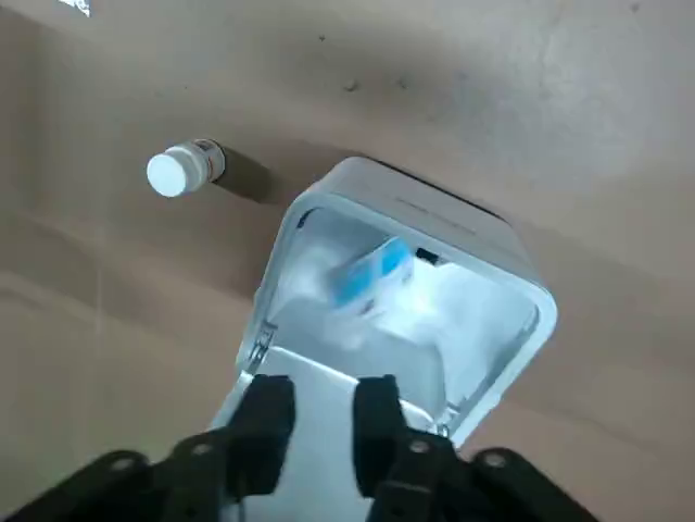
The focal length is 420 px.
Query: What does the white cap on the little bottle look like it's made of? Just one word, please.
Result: Plastic
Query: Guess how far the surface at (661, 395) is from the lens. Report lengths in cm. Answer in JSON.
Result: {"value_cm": 34.9}
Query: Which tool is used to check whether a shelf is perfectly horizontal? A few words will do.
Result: A spirit level
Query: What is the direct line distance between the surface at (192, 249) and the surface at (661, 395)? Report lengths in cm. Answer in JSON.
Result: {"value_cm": 42.1}
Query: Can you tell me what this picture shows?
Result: A black robot gripper is over an open pale container holding a blurry blue-and-white item, with a small white-capped bottle nearby on a brown surface.
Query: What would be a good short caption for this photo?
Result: Robot gripper above an open container
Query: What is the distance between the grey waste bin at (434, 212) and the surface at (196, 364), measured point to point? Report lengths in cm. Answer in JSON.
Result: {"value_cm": 31.2}
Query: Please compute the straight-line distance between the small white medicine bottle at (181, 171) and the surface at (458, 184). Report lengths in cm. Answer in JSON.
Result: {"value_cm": 19.3}
